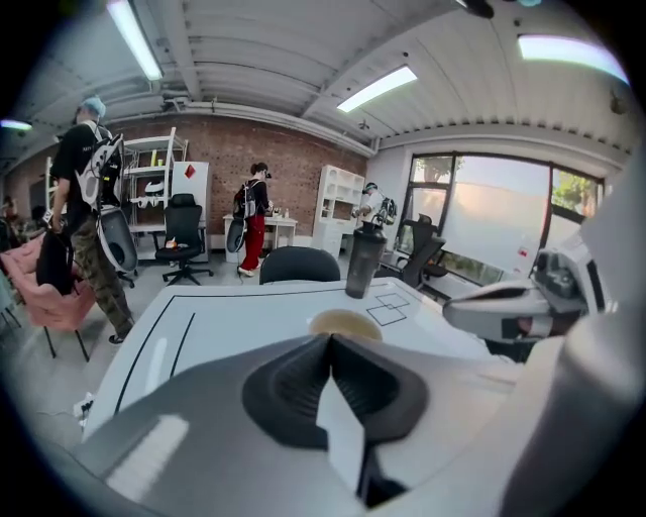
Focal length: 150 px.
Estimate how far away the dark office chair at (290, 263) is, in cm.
84.4
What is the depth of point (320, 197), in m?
3.136
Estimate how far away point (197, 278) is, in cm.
169.4
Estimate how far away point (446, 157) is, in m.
2.172
